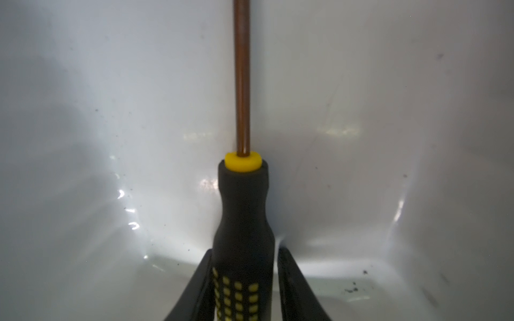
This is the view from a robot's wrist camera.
Calculate the gripper-frame translation, excluding approach, that aligns the gripper with the bin near (111,83). [inches] Use signs: + is left and down.
=> (2.1, -3.1)
How far is the bin near (111,83) beyond where the jaws currently end, along the gripper axis? [inches]
=> 0.5
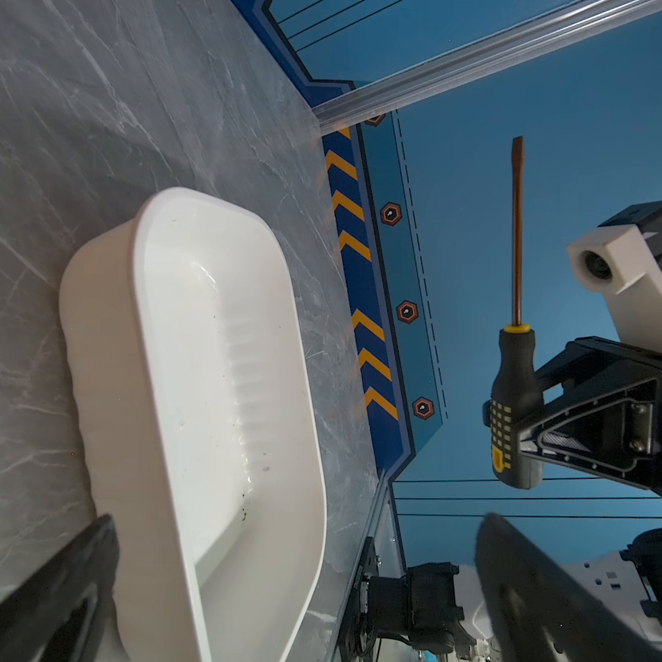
How far is the screwdriver near (512,378) beyond where the jaws currently end, along the gripper axis? [inches]
=> 4.7
